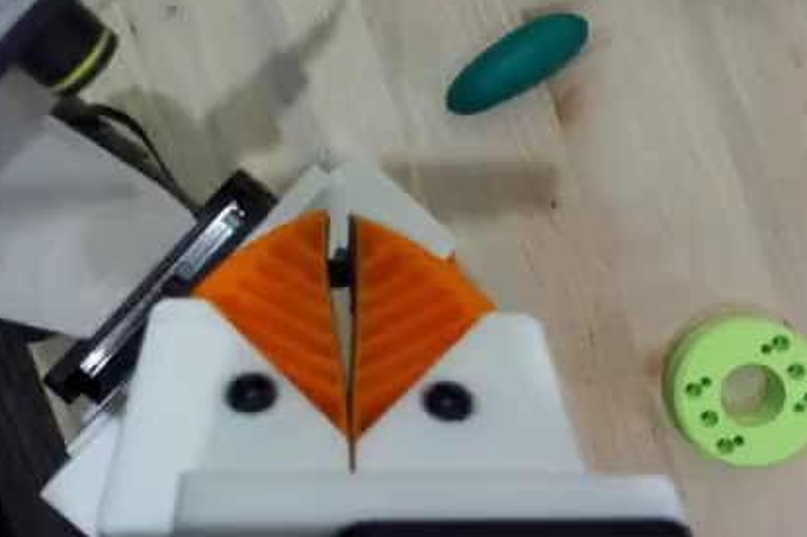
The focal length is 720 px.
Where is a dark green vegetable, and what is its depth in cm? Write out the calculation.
Pixel: (520, 65)
Opposite edges: (446, 107), (584, 18)
Size in the image = √((584 - 446)² + (107 - 18)²) = 164 px
True size ≈ 9.2 cm
Depth = focal length · true size / size in the image = 720 · 9.2 / 164 = 40.4 cm
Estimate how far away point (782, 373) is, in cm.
42.1
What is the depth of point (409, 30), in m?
0.438
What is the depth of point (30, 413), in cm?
134.9
